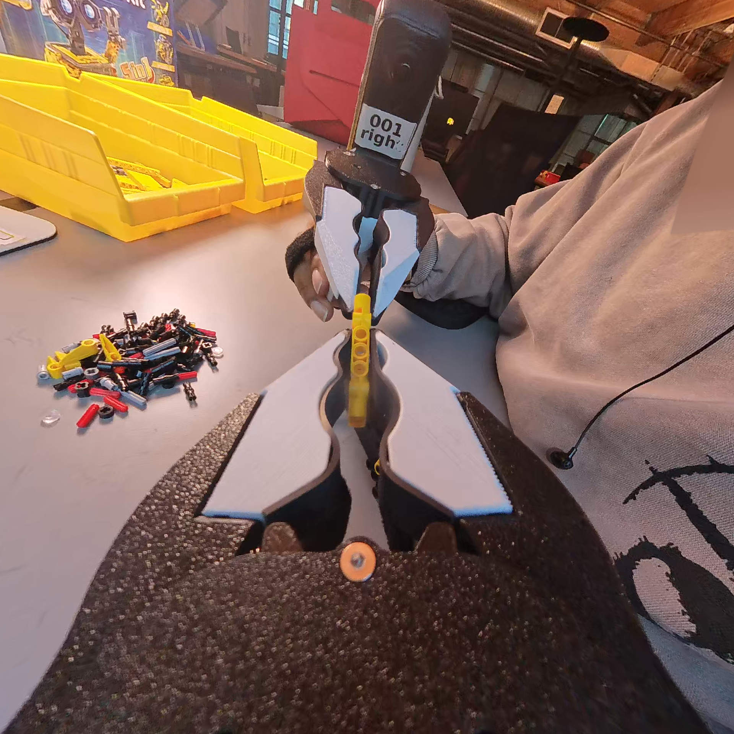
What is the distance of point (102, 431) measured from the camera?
0.611 ft

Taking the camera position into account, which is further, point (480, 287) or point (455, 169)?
point (455, 169)

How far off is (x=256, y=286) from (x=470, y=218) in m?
1.05

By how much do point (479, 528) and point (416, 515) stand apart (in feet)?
0.05

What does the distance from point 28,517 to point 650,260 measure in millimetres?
400

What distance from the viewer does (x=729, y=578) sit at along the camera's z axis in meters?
0.14

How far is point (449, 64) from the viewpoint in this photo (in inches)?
194.93

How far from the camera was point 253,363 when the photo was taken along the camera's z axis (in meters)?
0.26

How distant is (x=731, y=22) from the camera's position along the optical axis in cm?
383.1

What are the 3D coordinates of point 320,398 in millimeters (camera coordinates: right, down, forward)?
(-14, 10, 94)

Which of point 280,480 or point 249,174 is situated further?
point 249,174

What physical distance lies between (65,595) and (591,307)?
36.4 cm

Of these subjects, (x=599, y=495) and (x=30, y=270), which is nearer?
(x=599, y=495)

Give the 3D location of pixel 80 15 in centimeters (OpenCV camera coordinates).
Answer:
(-40.1, -49.1, 43.0)

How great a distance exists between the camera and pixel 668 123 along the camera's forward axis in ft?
0.85

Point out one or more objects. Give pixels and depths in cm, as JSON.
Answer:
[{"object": "grey table", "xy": [119, 496], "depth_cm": 16.4}, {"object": "beige sleeve", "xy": [468, 254], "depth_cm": 36.1}]

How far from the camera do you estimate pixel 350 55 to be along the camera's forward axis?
82.1 centimetres

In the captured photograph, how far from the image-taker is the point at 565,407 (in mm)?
233
